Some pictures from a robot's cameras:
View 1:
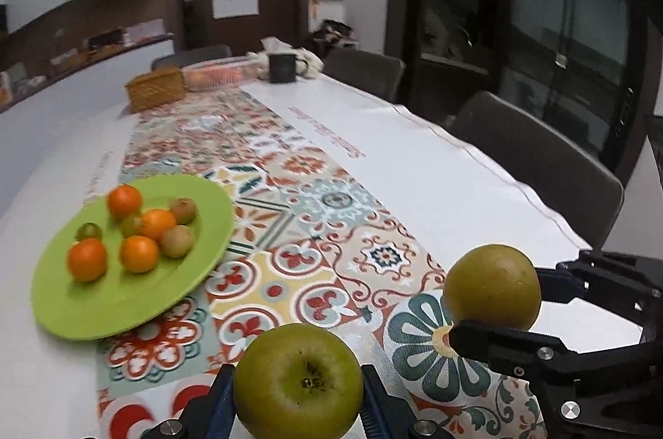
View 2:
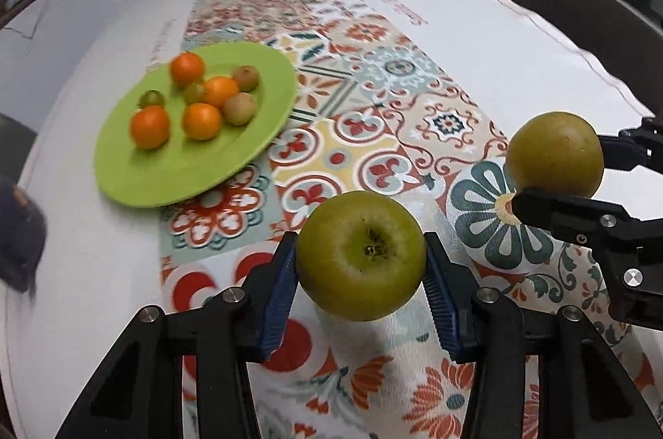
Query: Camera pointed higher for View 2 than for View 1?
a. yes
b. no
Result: b.
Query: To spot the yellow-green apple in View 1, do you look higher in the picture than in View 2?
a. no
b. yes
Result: a.
